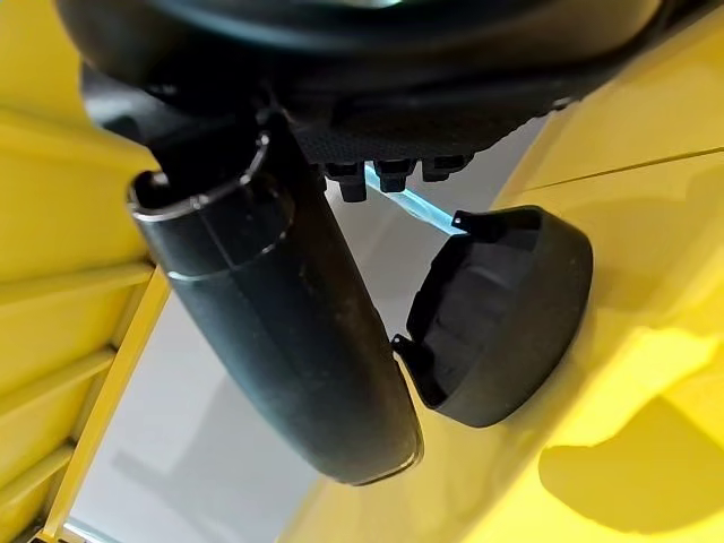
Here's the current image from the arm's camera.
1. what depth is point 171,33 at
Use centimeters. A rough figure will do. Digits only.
4
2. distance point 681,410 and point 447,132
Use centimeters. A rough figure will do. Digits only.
14
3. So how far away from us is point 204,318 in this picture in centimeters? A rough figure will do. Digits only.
6
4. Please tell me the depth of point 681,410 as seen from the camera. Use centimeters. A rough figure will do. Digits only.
13
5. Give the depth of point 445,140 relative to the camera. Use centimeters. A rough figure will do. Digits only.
7
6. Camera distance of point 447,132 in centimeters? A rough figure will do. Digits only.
6
